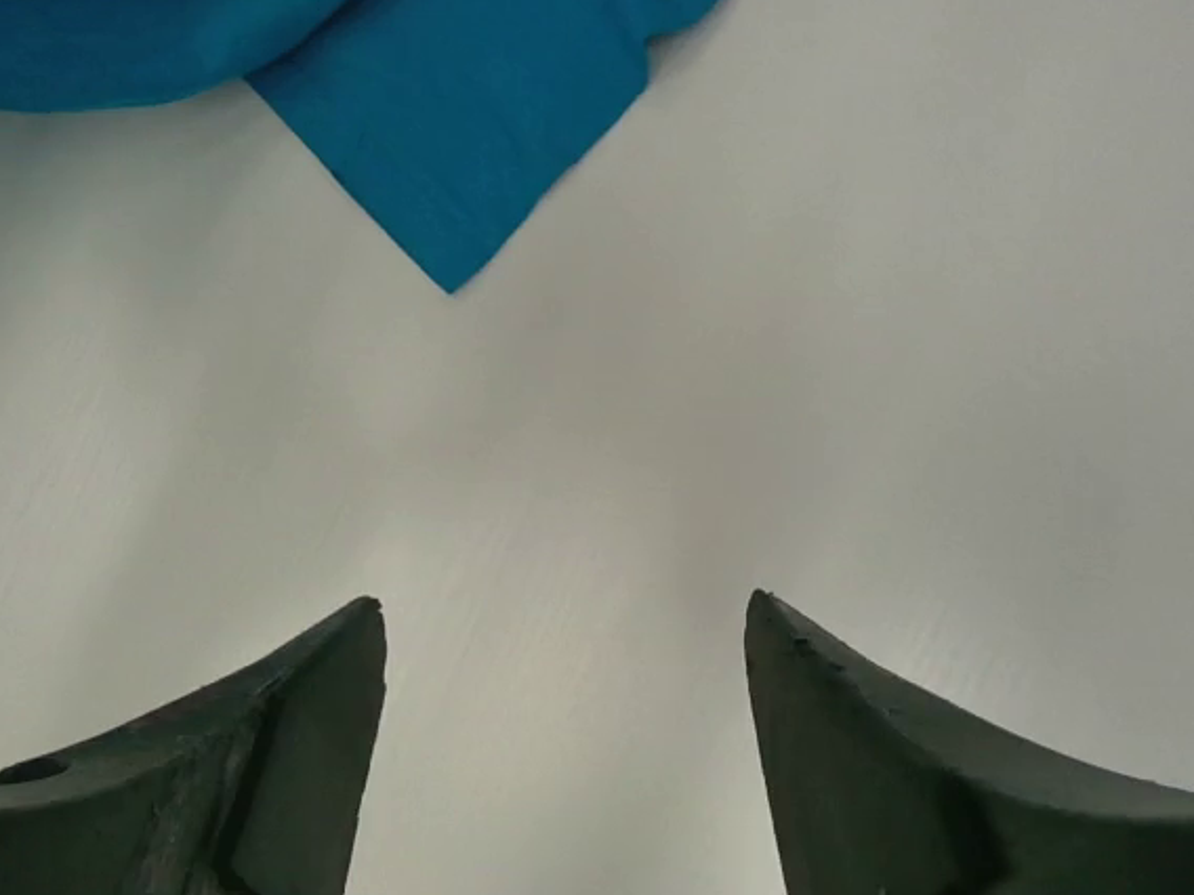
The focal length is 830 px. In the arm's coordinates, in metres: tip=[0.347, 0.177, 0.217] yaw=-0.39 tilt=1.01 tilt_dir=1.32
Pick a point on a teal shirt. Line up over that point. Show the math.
Teal shirt: pixel (463, 118)
Going straight down, the gripper lands at: (673, 609)
Offset right in the picture ≈ -0.089 m
Offset up in the picture ≈ 0.216 m
Picture right, in the arm's axes = (cos(yaw), sin(yaw)) = (cos(-0.39), sin(-0.39)) = (0.925, -0.380)
Picture up, in the arm's axes = (-sin(yaw), cos(yaw)) = (0.380, 0.925)
Move = offset right * picture right + offset up * picture up = -0.089 * (0.925, -0.380) + 0.216 * (0.380, 0.925) = (0.000, 0.234) m
Target = tip + move = (0.347, 0.177) + (0.000, 0.234) = (0.347, 0.411) m
Length of the move = sqrt(0.000^2 + 0.234^2) = 0.234 m
Lined up to begin with (within 0.02 m)? 0.234 >= 0.02, so no
